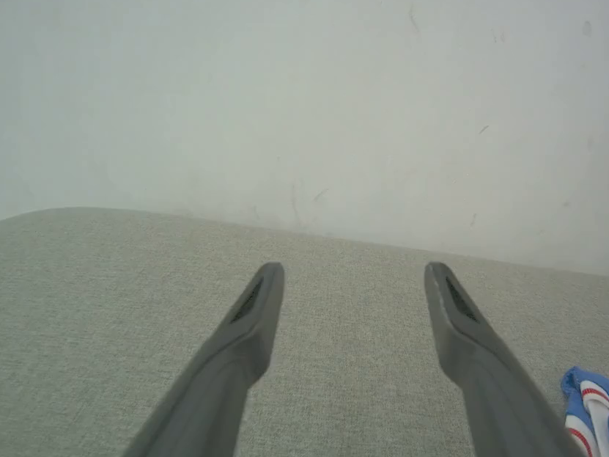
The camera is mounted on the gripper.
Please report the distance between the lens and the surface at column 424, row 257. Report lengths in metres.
approximately 0.382 m
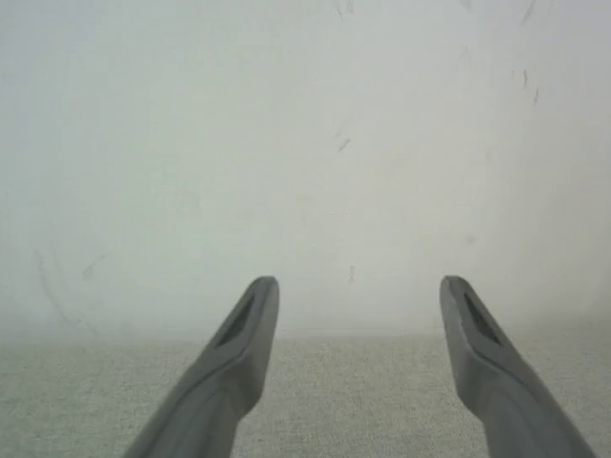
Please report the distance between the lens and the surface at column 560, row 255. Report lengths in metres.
approximately 0.446 m
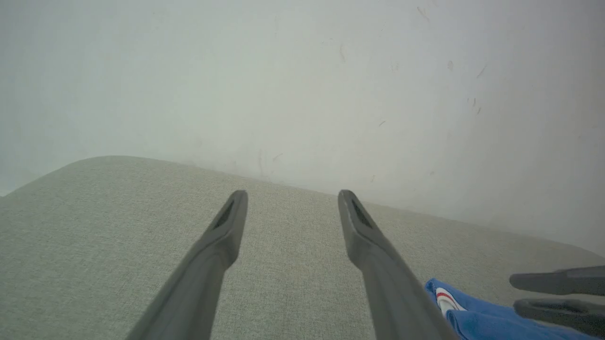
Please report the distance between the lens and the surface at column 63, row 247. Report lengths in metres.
approximately 0.210 m
